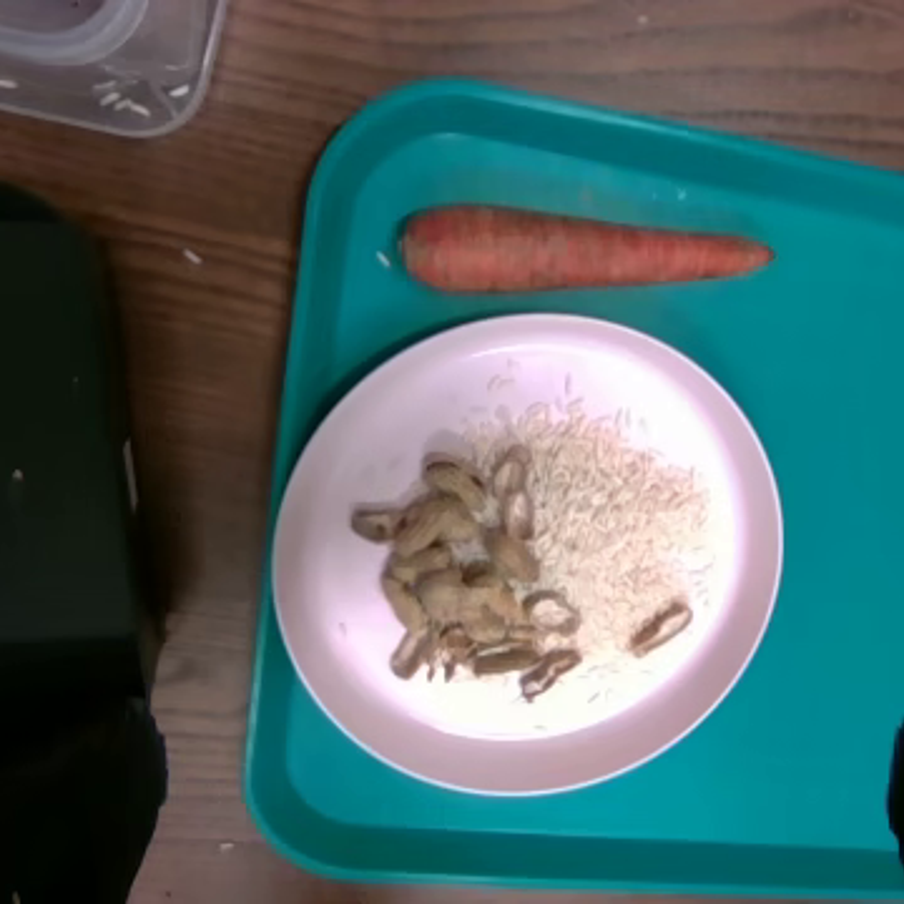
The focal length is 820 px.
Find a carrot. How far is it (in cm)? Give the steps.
Location: (480, 249)
Edge pixels: (400, 248), (767, 248)
Size in pixels = 767 - 400 = 367 px
True size ≈ 12.7 cm
Depth = focal length · true size / size in pixels = 820 · 12.7 / 367 = 28.4 cm
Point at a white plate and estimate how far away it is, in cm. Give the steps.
Location: (508, 362)
Edge pixels: (347, 734), (706, 375)
Size in pixels = √((706 - 347)² + (734 - 375)²) = 508 px
True size ≈ 18.7 cm
Depth = focal length · true size / size in pixels = 820 · 18.7 / 508 = 30.2 cm
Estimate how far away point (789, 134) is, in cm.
29.1
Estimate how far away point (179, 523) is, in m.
0.29
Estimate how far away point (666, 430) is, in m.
0.30
